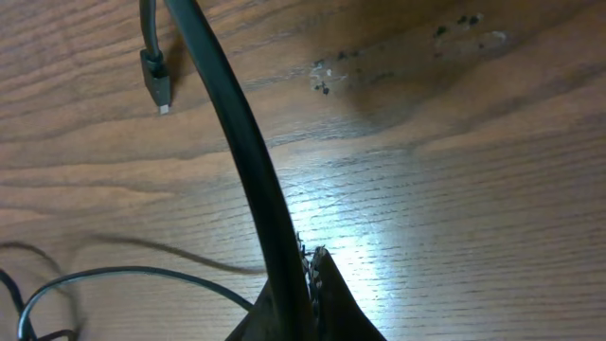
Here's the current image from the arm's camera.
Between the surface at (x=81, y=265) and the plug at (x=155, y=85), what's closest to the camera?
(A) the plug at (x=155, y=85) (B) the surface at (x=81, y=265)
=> A
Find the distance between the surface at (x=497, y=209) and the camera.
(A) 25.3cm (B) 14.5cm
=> B
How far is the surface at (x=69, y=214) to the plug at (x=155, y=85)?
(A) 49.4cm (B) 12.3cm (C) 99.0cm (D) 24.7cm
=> B
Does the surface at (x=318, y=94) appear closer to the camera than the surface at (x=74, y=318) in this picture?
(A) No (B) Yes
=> B
